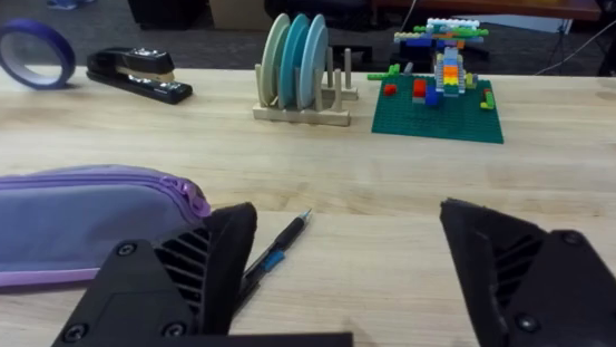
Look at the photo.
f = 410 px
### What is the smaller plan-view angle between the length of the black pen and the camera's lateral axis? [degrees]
56

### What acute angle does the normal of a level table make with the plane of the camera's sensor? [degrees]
39

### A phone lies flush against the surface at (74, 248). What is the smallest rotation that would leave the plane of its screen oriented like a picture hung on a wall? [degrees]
7

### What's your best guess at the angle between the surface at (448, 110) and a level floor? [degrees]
1

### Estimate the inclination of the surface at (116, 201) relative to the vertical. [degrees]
27

